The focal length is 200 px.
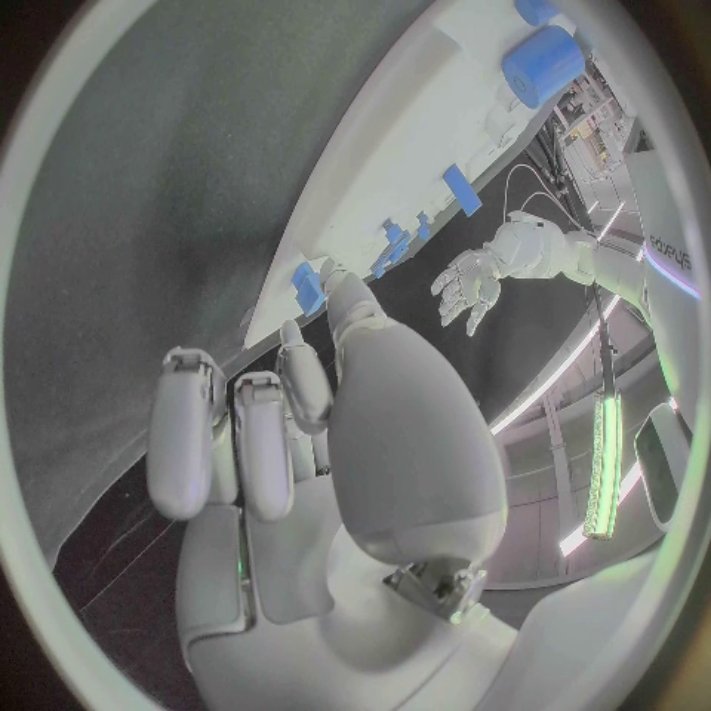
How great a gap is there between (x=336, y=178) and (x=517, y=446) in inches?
129.42

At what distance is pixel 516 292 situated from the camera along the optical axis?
2.962 ft

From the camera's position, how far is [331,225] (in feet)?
0.289

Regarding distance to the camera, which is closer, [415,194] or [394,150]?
[394,150]

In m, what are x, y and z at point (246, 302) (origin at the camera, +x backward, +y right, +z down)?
(-0.122, -0.068, -0.028)

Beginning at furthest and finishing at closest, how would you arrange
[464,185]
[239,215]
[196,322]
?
[464,185]
[196,322]
[239,215]

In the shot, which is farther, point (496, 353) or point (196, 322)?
point (496, 353)

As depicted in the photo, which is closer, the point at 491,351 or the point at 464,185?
the point at 464,185

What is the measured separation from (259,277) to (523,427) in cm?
336.6

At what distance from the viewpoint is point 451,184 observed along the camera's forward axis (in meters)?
0.128

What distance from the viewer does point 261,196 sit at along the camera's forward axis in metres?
0.064

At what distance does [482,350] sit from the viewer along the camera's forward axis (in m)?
1.052

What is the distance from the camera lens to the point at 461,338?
3.469ft

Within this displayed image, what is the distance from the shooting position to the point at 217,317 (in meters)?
0.104

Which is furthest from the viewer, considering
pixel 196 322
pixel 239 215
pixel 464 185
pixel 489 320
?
pixel 489 320

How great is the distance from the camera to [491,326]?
99.7 cm

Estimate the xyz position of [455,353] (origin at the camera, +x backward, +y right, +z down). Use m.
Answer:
(-1.090, 0.631, -0.006)

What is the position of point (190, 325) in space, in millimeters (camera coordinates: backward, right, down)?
(-86, -84, -12)

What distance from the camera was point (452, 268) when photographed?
355 mm

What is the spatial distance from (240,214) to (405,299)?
1.062m

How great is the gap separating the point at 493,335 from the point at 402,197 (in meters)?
1.211

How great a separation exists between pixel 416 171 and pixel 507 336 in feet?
4.210

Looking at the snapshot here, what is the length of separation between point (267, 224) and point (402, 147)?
0.066 metres
